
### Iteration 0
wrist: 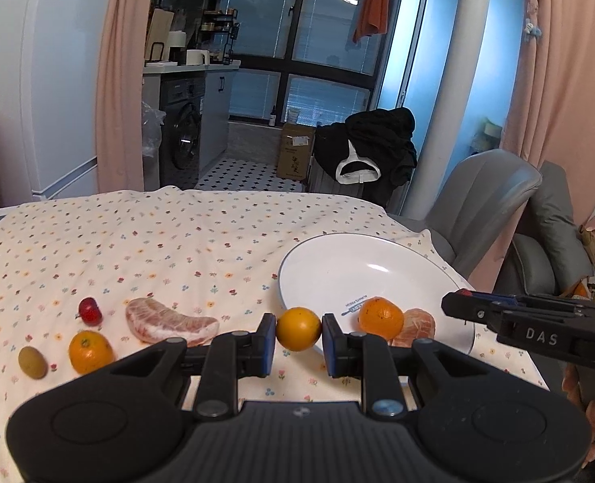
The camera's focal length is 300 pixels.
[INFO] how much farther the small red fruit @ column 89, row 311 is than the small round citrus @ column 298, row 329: 7.8 cm.
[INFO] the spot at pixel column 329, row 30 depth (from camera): 214.2 cm.
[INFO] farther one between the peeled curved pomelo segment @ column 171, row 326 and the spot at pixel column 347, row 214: The spot at pixel column 347, row 214.

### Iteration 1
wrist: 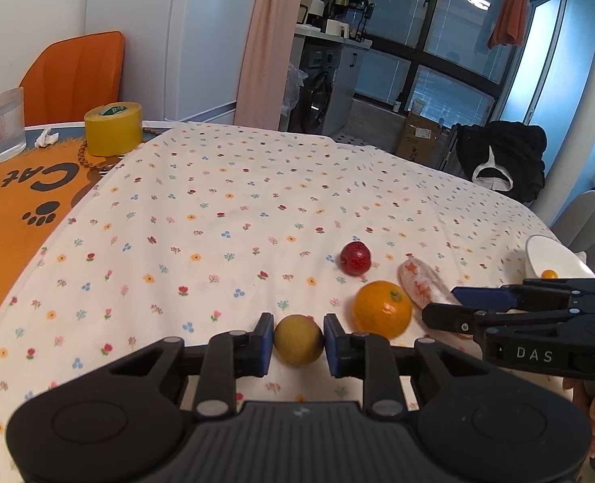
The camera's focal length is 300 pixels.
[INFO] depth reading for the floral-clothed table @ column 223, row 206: 26.2 cm.
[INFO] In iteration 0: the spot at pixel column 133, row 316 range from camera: 22.1 cm.

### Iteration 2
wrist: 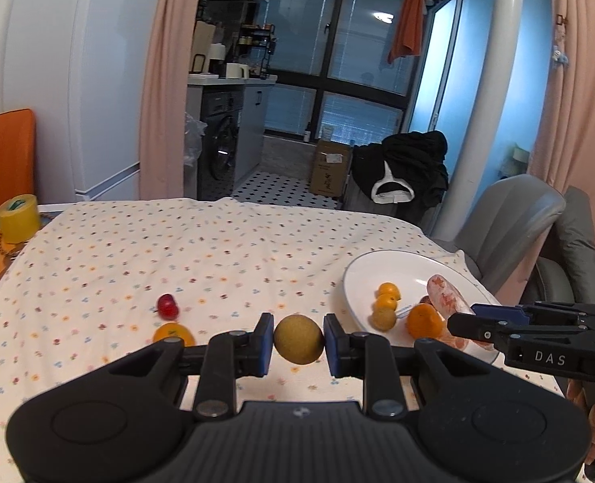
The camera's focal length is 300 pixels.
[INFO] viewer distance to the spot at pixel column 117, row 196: 96.5 cm.
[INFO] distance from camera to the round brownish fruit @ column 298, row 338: 13.2 cm.
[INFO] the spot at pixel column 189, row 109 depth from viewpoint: 136.7 cm.
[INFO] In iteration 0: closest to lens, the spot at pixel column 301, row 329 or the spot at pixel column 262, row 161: The spot at pixel column 301, row 329.
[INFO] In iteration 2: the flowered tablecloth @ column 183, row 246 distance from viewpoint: 38.2 cm.
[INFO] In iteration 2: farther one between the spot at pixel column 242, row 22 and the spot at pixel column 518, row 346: The spot at pixel column 242, row 22.
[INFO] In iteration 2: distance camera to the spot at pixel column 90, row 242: 34.8 cm.
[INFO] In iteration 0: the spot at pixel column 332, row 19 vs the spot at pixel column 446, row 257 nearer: The spot at pixel column 446, row 257.
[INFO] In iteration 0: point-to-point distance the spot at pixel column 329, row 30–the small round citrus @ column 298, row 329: 277.7 cm.
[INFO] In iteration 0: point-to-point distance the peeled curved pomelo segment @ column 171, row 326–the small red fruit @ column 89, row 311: 8.2 cm.
